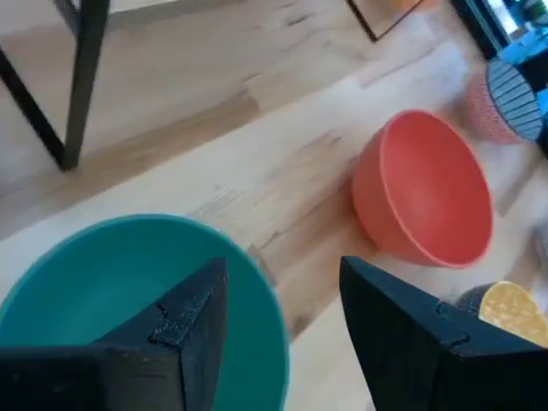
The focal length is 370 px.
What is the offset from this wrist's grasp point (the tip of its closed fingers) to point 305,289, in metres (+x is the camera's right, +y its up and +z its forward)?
(0.023, -0.052, 0.211)

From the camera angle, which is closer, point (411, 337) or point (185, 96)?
point (411, 337)

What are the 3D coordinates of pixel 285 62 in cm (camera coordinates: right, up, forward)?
(1.2, 15.0, 38.9)

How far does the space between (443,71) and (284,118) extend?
1.065ft

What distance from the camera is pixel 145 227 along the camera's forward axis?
0.199 meters

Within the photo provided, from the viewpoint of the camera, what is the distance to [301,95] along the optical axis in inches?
15.21

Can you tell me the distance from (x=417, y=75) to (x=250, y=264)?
420 millimetres

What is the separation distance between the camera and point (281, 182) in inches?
13.39

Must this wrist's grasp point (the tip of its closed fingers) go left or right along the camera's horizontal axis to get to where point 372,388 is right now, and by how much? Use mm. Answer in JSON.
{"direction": "right", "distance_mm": 20}

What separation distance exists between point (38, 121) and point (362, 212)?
0.267 m

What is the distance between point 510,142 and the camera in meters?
0.510

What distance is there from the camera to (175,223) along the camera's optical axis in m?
0.204

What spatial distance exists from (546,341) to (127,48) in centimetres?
48.9

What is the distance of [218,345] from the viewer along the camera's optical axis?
0.087 meters

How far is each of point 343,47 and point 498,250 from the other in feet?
1.078

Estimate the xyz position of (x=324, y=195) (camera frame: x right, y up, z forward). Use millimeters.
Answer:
(49, 9, 364)

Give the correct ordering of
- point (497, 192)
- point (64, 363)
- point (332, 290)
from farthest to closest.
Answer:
point (497, 192)
point (332, 290)
point (64, 363)

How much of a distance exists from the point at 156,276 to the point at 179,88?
0.548ft

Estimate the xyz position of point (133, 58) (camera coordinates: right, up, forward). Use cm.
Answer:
(-11.6, 12.0, 29.5)

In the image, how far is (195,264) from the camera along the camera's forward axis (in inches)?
8.93

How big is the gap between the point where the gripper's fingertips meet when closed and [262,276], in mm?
114

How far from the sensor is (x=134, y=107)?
28.4cm

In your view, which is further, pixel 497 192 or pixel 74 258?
pixel 497 192

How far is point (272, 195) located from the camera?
33.1cm

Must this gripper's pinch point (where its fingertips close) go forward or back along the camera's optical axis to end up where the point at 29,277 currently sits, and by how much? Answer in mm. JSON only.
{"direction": "forward", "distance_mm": 45}

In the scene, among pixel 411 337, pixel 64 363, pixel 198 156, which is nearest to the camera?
pixel 64 363

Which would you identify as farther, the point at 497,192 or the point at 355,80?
the point at 497,192
